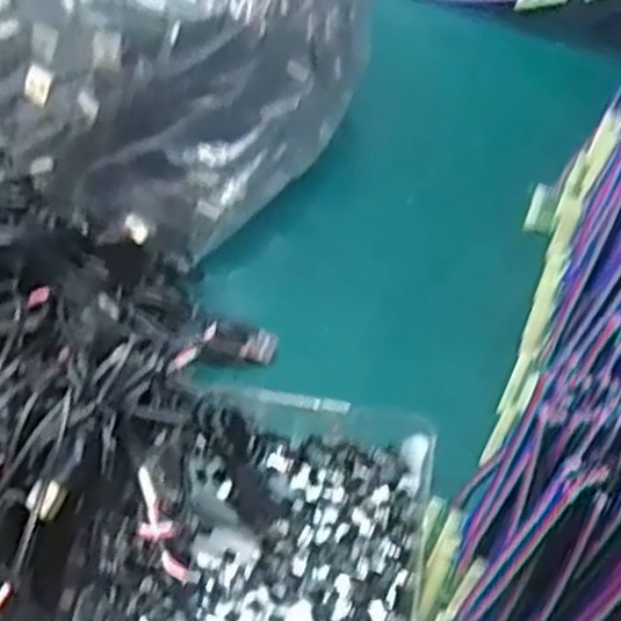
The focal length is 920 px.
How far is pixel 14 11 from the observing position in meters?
0.433

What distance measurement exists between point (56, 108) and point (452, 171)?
0.226m

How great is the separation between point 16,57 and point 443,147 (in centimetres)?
24.2

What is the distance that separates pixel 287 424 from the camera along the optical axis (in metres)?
0.436

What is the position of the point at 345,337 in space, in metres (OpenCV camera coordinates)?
(0.019, 0.015, 0.503)

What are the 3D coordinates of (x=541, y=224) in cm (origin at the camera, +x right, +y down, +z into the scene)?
(12.6, -4.5, 51.9)

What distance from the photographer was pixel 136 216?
473mm

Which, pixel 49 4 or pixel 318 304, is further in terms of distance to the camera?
pixel 318 304

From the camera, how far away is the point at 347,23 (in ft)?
1.607

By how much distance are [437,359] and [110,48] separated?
222 mm

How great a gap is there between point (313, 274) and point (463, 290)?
83 mm

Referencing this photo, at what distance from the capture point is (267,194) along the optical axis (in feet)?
1.626

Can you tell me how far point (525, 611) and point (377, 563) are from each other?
7.7 cm

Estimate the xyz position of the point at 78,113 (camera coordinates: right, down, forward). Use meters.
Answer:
(-0.108, -0.090, 0.441)

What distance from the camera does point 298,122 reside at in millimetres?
487

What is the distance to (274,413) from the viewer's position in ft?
1.432

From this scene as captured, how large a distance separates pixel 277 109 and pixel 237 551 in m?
0.219

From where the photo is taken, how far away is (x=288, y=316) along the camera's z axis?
504 millimetres

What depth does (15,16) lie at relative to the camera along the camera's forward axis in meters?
0.433
